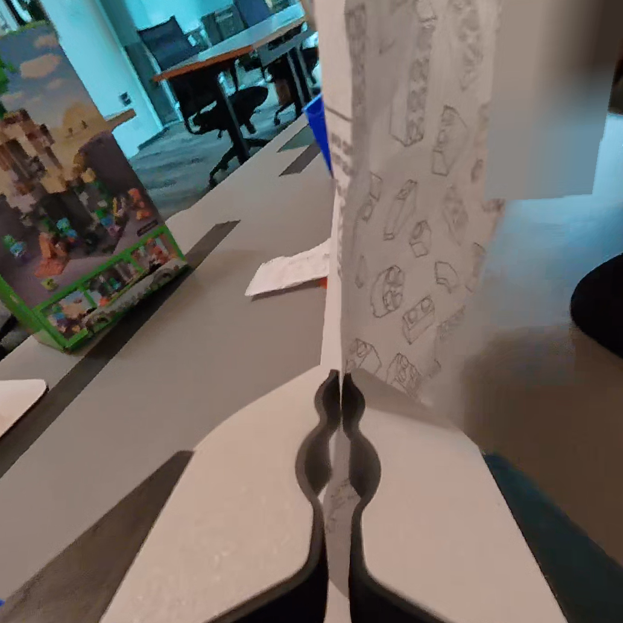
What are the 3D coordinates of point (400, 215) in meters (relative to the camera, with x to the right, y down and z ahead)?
(0.025, -0.024, 0.138)

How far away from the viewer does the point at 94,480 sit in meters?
0.361

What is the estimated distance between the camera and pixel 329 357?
13.1cm

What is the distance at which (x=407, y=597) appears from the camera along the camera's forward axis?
0.197ft

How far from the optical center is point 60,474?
0.382m

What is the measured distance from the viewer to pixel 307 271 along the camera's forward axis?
52.8cm

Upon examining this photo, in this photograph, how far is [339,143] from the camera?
11.4cm

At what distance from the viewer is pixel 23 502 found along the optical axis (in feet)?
1.203

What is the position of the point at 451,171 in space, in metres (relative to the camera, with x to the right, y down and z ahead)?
(0.041, -0.038, 0.150)

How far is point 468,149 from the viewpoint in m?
0.154

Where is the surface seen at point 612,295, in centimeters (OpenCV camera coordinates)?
(19.8, -0.8, 31.5)

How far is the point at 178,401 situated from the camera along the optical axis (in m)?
0.414
